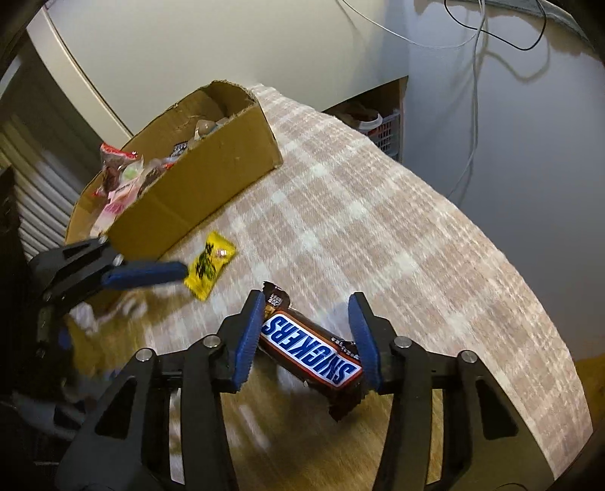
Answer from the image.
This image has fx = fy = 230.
**Question:** So how far is the open cardboard box near (211, 189) from the yellow packet near (210, 264)? Report lengths in millimeters.
**Answer:** 59

**Question:** So how far is the surface at (435, 304) from the surface at (382, 191)? Report lengths in millimeters.
**Answer:** 85

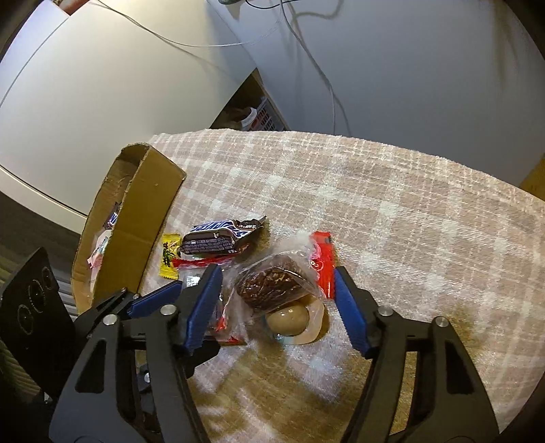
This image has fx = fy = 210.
**Question:** So how far is the checked cloth near (409, 218) from the dark brown cake near (273, 286)? Report lengths in millimeters.
**Answer:** 99

**Question:** So how far is the surface at (276, 391) from the round beige sweet near (290, 319)? Report lengths in millimeters.
**Answer:** 65

